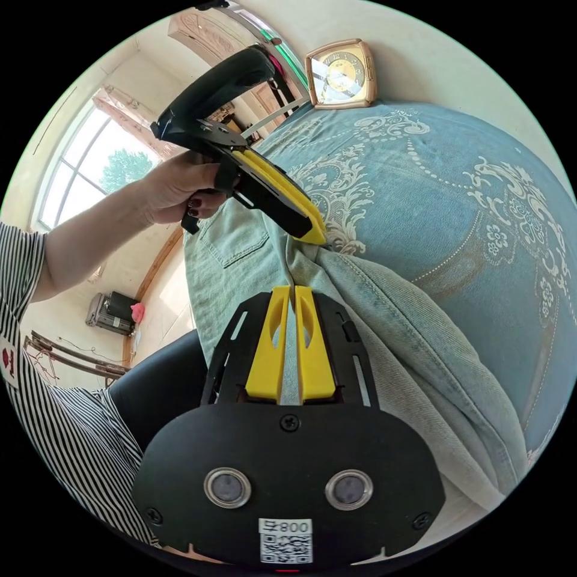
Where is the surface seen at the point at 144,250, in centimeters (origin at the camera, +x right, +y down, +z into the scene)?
(-270.1, -78.8, 234.9)

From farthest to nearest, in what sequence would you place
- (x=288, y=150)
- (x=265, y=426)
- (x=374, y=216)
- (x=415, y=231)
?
(x=288, y=150)
(x=374, y=216)
(x=415, y=231)
(x=265, y=426)

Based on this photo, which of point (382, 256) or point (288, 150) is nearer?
point (382, 256)

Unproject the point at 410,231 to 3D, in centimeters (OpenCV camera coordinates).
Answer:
(15.8, -8.3, 18.4)

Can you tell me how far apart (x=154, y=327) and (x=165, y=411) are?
2318 mm

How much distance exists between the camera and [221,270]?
1.000 ft

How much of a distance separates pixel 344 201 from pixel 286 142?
0.513 metres

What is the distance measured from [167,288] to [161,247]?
1.212 m

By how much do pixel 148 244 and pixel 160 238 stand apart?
0.267 metres

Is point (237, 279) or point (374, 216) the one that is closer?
point (374, 216)

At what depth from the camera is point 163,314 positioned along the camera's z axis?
179.0 cm

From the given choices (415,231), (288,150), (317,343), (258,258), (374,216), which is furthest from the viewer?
(288,150)

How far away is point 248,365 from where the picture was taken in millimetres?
68

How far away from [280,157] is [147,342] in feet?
8.964

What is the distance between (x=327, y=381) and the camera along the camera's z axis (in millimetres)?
63

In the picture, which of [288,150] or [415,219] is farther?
[288,150]

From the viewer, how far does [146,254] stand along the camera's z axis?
95.14 inches

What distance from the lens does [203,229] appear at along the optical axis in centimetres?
37.9

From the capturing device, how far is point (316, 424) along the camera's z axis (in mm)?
44

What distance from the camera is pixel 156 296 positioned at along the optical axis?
7.215 ft

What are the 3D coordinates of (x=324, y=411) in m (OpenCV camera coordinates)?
(0.011, 0.039, 0.048)

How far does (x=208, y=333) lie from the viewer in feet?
0.833

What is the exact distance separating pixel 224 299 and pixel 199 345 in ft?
0.359
